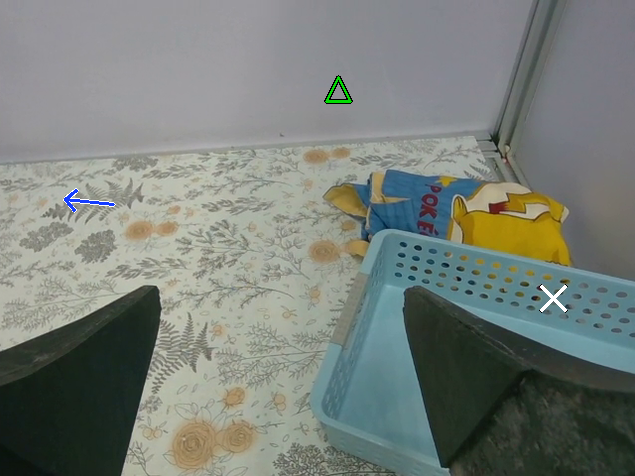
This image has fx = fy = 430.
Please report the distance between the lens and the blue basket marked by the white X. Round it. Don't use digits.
Forty-three centimetres

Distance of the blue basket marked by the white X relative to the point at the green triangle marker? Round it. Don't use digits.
Forty-two centimetres

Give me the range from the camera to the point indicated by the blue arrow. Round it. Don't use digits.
Sixty-four centimetres

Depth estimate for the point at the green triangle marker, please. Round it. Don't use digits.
Sixty-seven centimetres

